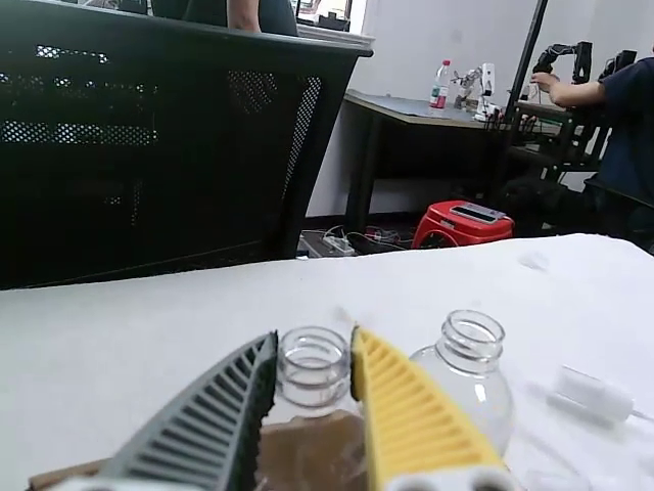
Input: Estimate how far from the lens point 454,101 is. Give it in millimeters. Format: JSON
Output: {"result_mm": 2092}
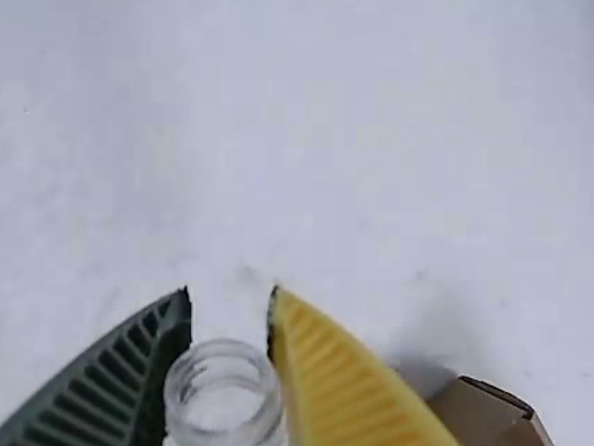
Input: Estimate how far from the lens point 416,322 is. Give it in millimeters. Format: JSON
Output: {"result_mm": 342}
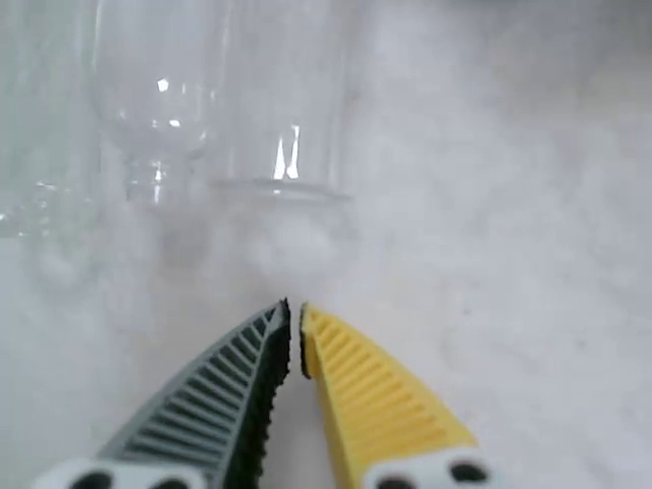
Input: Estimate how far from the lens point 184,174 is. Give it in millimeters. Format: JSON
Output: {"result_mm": 166}
